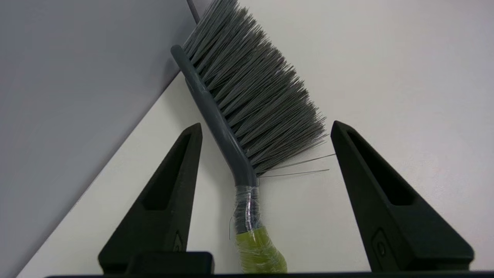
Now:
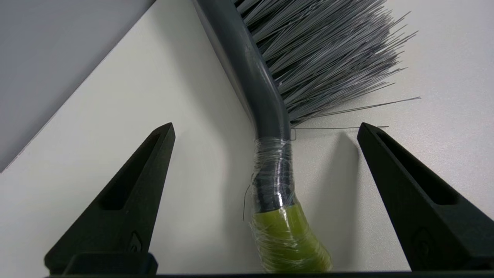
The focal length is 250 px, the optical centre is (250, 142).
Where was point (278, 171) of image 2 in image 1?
[248, 207]
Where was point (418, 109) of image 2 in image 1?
hidden
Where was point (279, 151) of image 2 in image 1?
[249, 194]
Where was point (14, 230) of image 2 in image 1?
[78, 255]
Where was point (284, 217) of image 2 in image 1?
[252, 235]
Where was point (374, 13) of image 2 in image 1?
[304, 102]
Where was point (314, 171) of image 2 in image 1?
[278, 205]
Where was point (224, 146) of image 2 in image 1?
[217, 190]
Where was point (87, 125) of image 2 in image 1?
[124, 180]
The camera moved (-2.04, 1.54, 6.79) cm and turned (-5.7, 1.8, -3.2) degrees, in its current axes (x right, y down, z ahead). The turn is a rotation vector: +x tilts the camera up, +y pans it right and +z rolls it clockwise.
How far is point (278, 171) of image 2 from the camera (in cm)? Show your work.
Same point in image 1: (248, 207)
Lens distortion: small
Without the rotation = (248, 207) rotated by (5.7, -1.8, 3.2) degrees = (237, 181)
Disparity in x = 237 - 278 = -41 px
Pixels from centre = 237 - 250 = -13 px
Depth = (focal length * move right - pixels from centre * move ahead) / disparity = (250 * (-2.04) - (-13) * 6.79) / (-41) = (-510 - (-88.27)) / (-41) = -421.73 / (-41) = 10.3 cm
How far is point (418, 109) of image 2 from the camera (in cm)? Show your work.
Same point in image 1: hidden, so can't triangulate
Depth by eye ~ 13.6 cm
